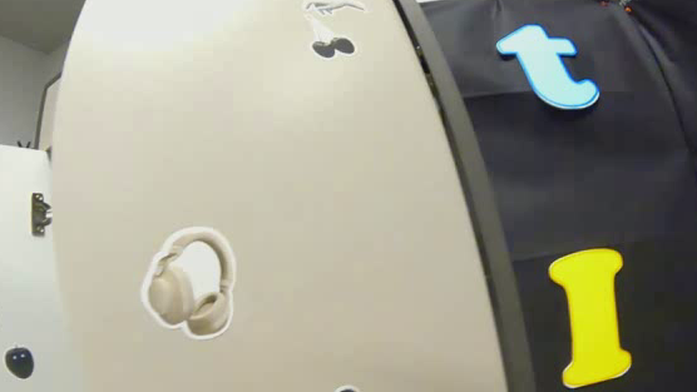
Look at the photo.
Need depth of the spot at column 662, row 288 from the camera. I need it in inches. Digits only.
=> 24.8
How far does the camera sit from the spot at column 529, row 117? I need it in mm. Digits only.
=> 772
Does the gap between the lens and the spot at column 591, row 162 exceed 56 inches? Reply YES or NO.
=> NO
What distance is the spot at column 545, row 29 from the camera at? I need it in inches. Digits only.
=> 33.8
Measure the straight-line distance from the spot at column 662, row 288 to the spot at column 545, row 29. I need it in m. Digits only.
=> 0.749
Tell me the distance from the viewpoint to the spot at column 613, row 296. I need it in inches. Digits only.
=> 25.3
